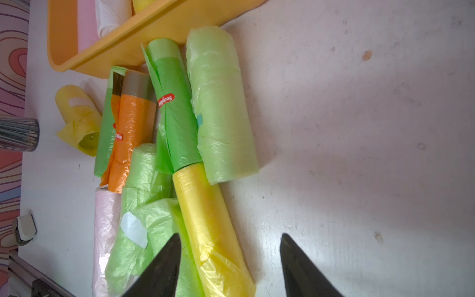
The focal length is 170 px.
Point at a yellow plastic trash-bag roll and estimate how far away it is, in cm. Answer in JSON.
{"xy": [223, 272], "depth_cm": 14.8}
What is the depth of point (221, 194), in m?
0.18
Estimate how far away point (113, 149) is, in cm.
22.3
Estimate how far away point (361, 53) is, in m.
0.14
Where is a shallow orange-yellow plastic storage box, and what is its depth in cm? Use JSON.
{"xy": [169, 19], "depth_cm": 16.9}
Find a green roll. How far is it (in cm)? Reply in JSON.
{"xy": [226, 147], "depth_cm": 14.6}
